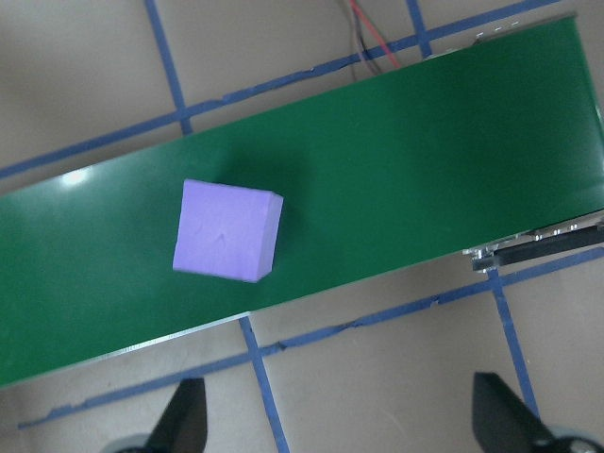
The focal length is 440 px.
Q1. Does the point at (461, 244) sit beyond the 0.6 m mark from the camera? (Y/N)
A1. N

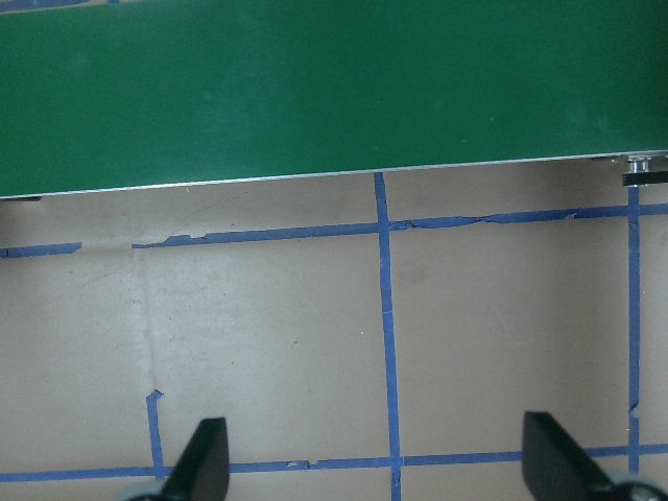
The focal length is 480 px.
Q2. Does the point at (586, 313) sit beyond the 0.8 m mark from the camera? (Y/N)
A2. N

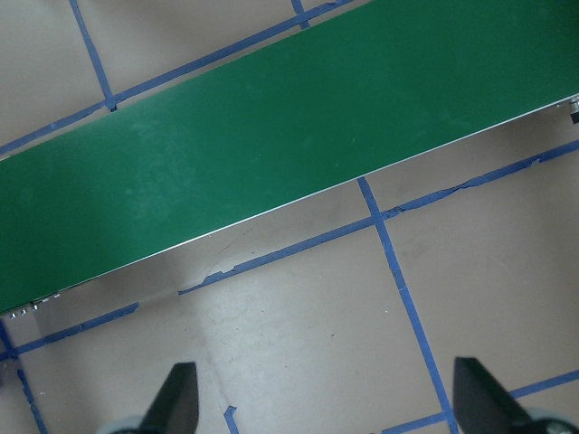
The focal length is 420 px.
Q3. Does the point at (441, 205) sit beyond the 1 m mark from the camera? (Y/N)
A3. N

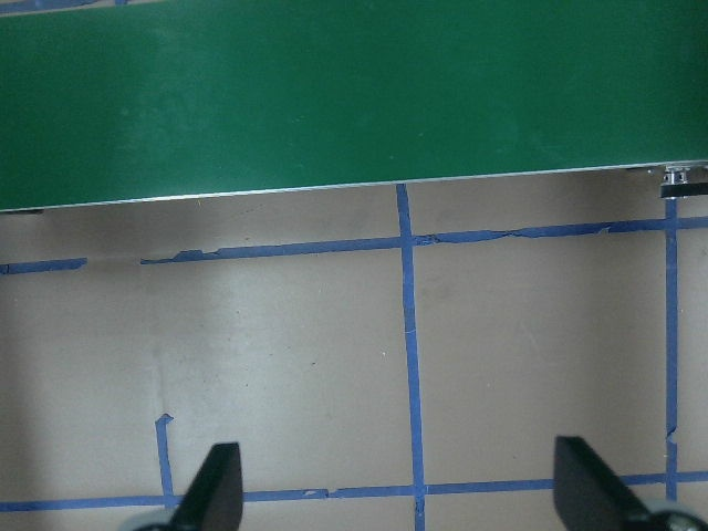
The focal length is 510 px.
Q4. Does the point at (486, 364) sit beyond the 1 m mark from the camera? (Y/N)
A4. N

